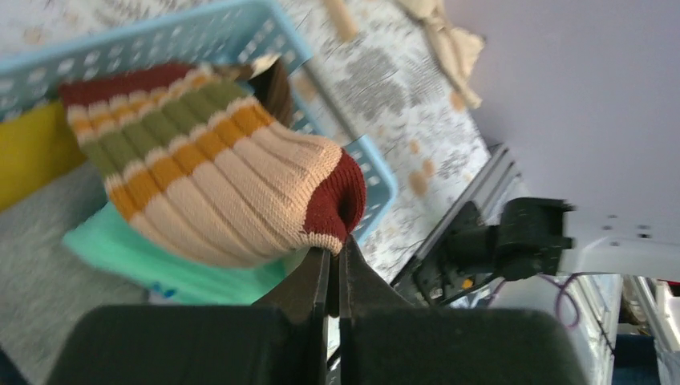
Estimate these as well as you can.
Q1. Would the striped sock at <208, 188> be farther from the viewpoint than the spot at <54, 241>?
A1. no

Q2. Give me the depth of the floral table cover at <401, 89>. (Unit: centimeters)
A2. It's about 50.9 cm away.

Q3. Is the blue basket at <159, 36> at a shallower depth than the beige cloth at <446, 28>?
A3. yes

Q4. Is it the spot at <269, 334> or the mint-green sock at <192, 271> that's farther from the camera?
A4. The mint-green sock at <192, 271> is the farther one.

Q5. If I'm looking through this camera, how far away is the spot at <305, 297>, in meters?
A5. The spot at <305, 297> sits about 0.080 m away.

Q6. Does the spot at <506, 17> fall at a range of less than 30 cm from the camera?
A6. no

